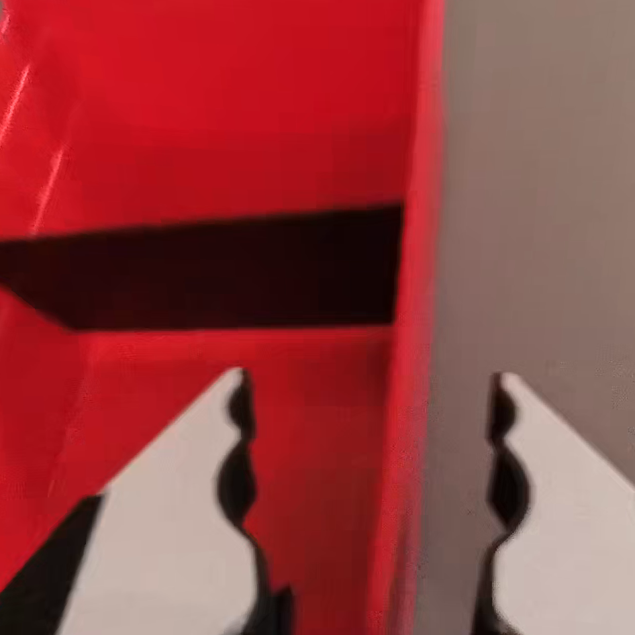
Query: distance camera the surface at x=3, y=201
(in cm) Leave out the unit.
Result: 27.7
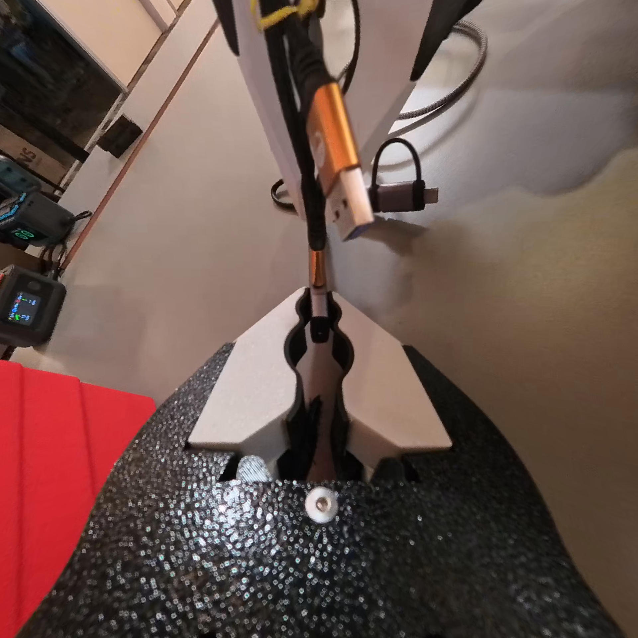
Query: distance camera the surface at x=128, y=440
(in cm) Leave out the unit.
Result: 15.4
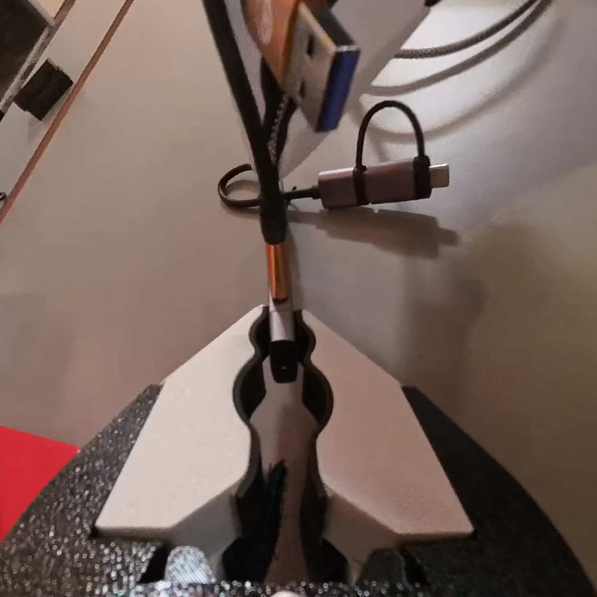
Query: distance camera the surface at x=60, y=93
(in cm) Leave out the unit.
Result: 44.0
